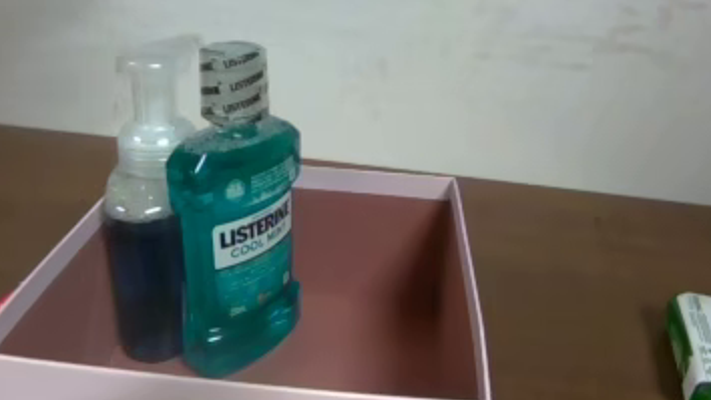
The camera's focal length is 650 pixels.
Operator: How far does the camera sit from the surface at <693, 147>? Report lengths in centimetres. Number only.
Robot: 58.2
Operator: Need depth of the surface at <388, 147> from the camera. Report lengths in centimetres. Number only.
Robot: 63.1
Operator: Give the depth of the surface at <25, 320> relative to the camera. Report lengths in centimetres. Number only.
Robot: 25.9
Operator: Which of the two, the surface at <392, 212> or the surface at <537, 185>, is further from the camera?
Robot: surface at <537, 185>
